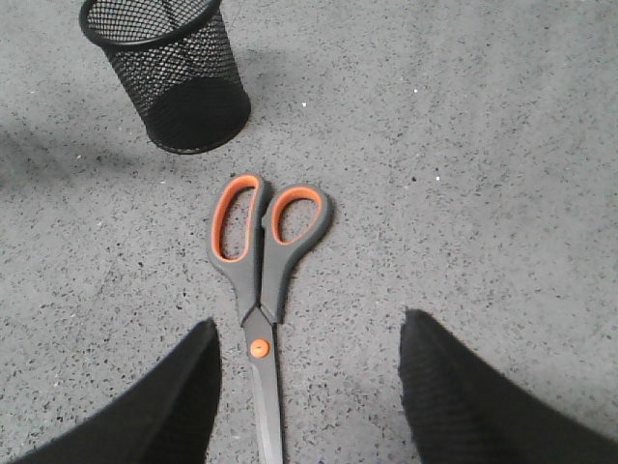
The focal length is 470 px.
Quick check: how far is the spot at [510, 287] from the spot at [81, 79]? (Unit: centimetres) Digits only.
38.7
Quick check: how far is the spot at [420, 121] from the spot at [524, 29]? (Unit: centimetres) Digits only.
13.1
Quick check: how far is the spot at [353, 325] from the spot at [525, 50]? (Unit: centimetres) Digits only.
26.0
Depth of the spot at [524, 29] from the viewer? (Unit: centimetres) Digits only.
38.3
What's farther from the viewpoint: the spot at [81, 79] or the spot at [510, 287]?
spot at [81, 79]
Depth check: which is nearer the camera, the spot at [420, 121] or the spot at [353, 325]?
spot at [353, 325]
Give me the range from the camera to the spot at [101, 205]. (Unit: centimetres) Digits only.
33.4
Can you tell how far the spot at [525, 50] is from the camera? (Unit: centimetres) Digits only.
36.8
